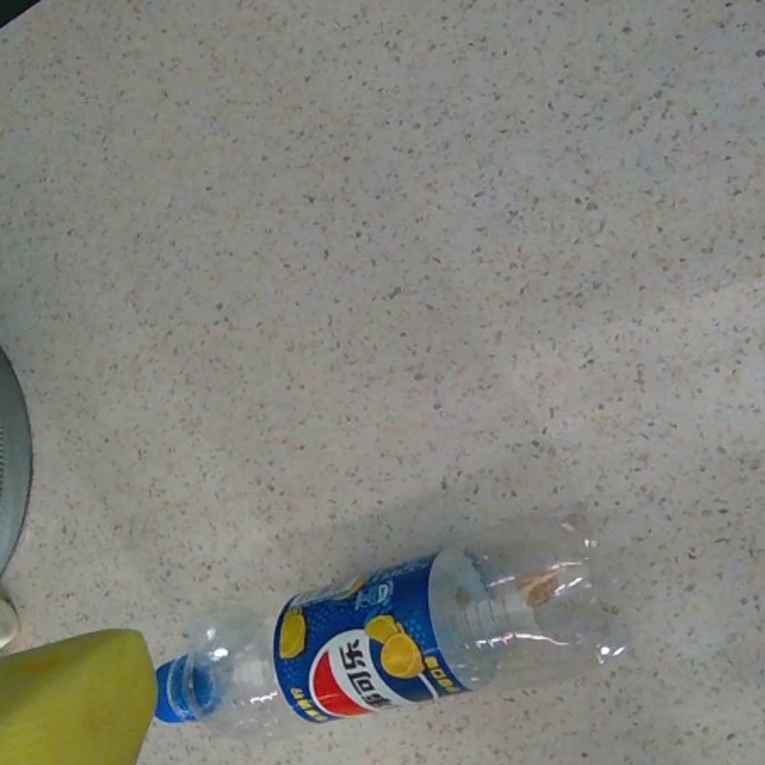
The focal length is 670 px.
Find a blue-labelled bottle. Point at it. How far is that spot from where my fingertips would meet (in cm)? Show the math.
Where the fingertips would meet: pixel (479, 662), depth ~ 9.3 cm
Blue-labelled bottle: pixel (507, 611), depth ~ 29.2 cm
Ahead = object depth - fingertip depth = 29.2 - 9.3 = 19.9 cm
Right of the fingertips ~ 1.5 cm
Down from the fingertips ~ 5.1 cm
Distance = sqrt(ahead**2 + right**2 + down**2) = sqrt(19.9**2 + 1.5**2 + 5.1**2) = 20.6 cm
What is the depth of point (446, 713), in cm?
30.3
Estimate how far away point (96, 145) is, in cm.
41.0
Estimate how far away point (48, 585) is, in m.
0.400
